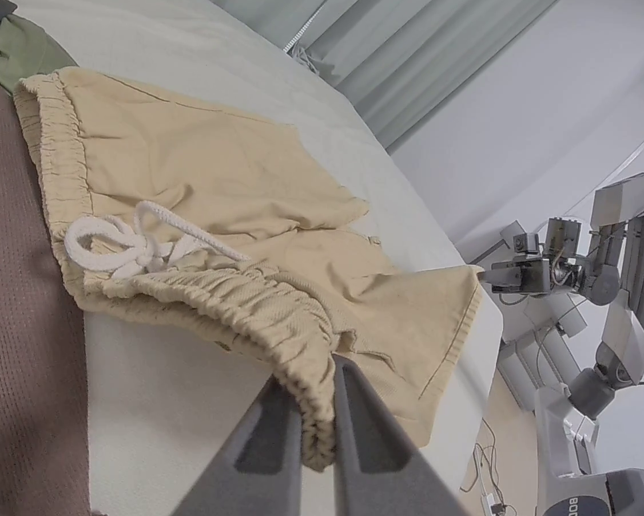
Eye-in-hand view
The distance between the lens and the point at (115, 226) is 14.0 centimeters.
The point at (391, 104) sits 178.9 centimeters from the camera.
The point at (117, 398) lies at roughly 14.0 centimeters from the camera.
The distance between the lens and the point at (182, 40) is 41.9 centimeters.
